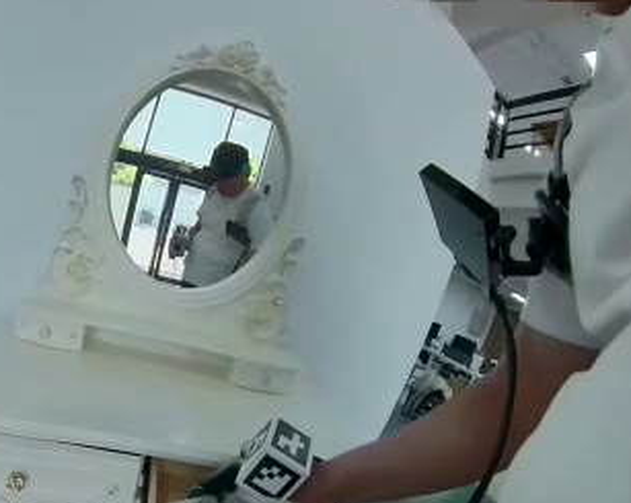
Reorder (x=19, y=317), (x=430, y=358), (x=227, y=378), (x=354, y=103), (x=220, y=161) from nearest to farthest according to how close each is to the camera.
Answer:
1. (x=19, y=317)
2. (x=227, y=378)
3. (x=220, y=161)
4. (x=354, y=103)
5. (x=430, y=358)

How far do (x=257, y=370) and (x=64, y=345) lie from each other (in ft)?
1.60

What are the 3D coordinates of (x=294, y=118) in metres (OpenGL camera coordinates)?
(-0.043, 0.367, -0.886)

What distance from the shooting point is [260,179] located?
88.3 centimetres

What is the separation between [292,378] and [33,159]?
0.90 m

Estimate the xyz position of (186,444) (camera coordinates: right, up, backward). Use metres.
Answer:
(-0.202, -0.316, -0.410)

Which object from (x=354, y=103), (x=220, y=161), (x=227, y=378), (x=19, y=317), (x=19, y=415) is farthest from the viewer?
(x=354, y=103)

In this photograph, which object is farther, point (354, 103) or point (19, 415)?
point (354, 103)

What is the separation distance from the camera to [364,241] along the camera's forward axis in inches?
39.91

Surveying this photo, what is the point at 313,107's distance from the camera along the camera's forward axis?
2.974ft

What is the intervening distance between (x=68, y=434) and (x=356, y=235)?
0.90 meters

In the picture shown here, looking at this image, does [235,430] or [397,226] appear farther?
[397,226]

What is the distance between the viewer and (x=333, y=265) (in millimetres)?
970

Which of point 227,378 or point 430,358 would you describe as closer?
point 227,378

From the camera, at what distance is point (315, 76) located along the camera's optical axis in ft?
2.96

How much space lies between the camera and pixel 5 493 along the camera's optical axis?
0.21 m

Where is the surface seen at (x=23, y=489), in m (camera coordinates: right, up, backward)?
(-0.436, -0.348, -0.234)

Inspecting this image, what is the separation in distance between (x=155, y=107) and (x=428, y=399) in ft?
12.70

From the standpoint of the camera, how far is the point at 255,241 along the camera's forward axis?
0.87 m

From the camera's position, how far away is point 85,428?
332 millimetres

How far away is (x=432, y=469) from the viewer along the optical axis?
1.023 feet

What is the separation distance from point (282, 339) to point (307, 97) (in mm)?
687

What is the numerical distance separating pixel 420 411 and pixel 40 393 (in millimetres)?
3928
